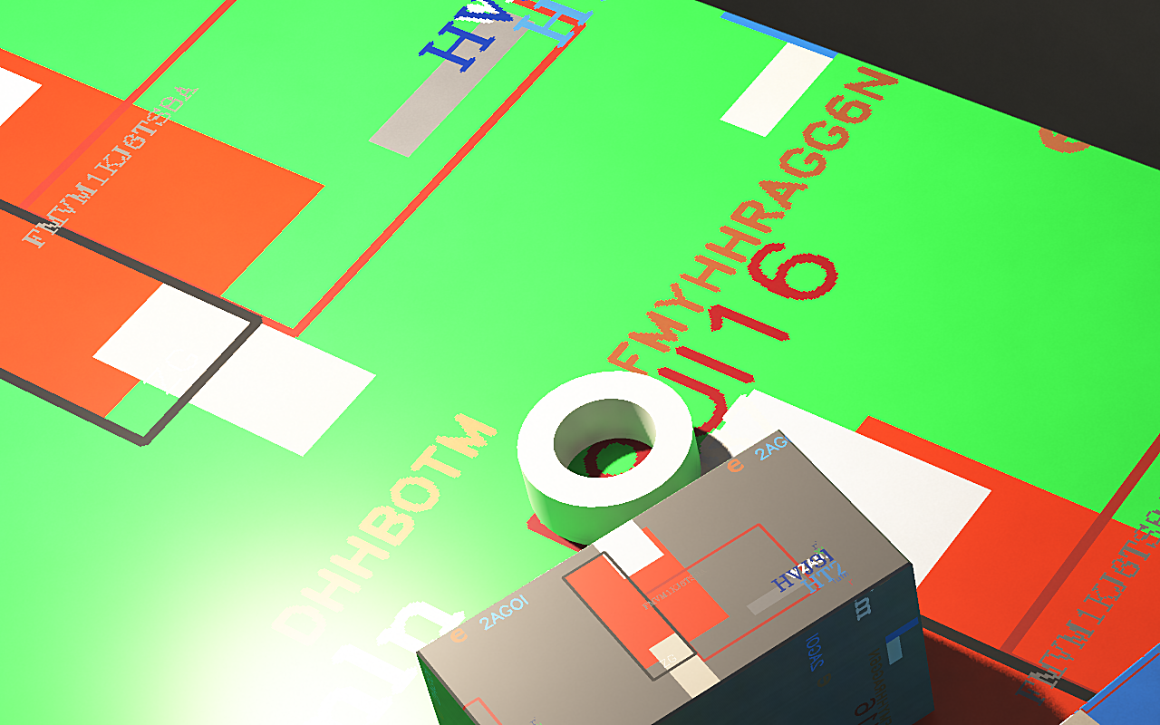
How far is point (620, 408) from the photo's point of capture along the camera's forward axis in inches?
43.91

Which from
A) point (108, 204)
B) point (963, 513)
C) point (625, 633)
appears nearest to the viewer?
point (625, 633)

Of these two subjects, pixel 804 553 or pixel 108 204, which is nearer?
pixel 804 553

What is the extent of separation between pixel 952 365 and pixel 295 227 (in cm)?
23.5

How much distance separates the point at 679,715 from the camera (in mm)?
968

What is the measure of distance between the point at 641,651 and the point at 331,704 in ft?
0.436

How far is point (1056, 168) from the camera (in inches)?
46.21

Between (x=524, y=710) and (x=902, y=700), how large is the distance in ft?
0.387

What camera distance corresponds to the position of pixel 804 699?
39.23 inches

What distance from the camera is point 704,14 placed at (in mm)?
1250

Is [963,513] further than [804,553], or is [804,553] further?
[963,513]

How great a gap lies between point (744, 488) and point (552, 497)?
94 mm

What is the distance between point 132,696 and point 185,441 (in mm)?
101

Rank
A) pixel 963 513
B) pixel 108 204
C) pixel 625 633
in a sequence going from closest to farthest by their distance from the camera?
1. pixel 625 633
2. pixel 963 513
3. pixel 108 204

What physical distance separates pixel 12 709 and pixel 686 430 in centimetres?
22.2

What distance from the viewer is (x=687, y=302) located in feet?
3.808

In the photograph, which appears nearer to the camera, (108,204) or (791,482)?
(791,482)

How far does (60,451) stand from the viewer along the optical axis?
1162 millimetres

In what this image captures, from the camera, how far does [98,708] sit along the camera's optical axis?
1.089 m

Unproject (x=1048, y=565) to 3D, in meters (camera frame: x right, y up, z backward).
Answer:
(0.139, -0.060, -1.066)

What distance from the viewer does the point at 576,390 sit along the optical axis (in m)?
1.117

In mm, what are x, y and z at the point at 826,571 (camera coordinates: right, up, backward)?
(68, -57, -989)

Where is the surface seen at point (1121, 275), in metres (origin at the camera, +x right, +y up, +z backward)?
(0.171, 0.027, -1.138)
